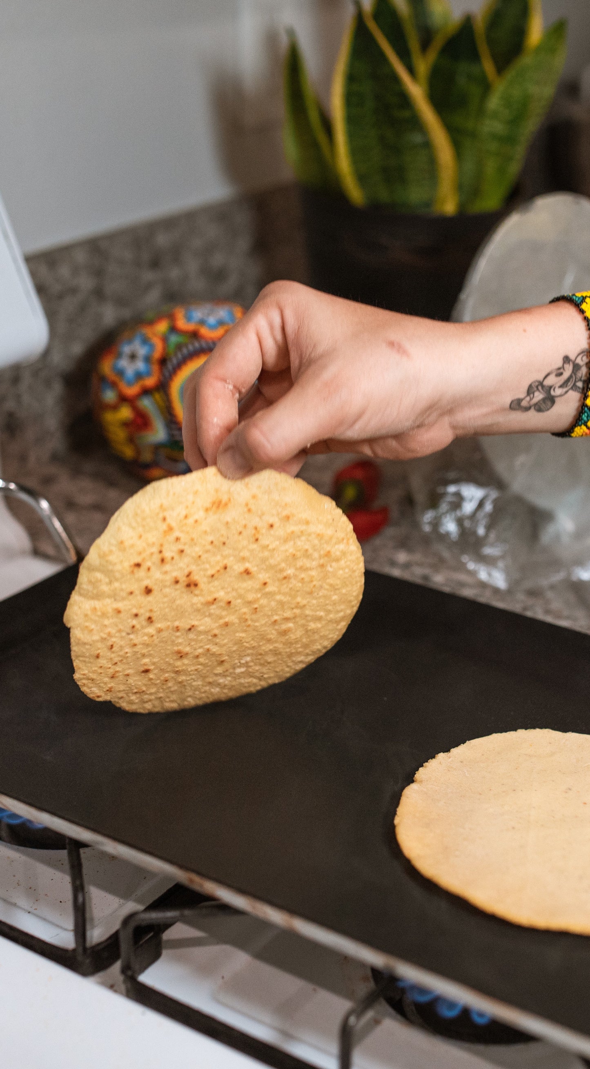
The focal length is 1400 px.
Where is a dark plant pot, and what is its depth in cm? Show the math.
Location: (392, 253)
Edges: (307, 243), (469, 262)
Size in the image = √((469 − 307)² + (262 − 243)²) = 163 px
True size ≈ 11.0 cm
Depth = focal length × true size / size in the image = 1400 × 11.0 / 163 = 94.5 cm
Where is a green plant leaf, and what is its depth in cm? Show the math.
Location: (388, 128)
Edges: (352, 21), (420, 210)
Size in the image = √((420 − 352)² + (210 − 21)²) = 201 px
True size ≈ 12.9 cm
Depth = focal length × true size / size in the image = 1400 × 12.9 / 201 = 89.9 cm
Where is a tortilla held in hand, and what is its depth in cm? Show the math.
Location: (212, 591)
Edges: (73, 649), (353, 531)
Size in the image = √((353 − 73)² + (649 − 531)²) = 304 px
True size ≈ 13.9 cm
Depth = focal length × true size / size in the image = 1400 × 13.9 / 304 = 64.0 cm
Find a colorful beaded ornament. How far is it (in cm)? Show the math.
Location: (156, 384)
Edges: (124, 459), (190, 305)
Size in the image = √((190 − 124)² + (459 − 305)²) = 168 px
True size ≈ 10.7 cm
Depth = focal length × true size / size in the image = 1400 × 10.7 / 168 = 89.2 cm
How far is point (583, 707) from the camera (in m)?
0.658
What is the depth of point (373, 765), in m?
0.632
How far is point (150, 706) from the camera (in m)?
0.662
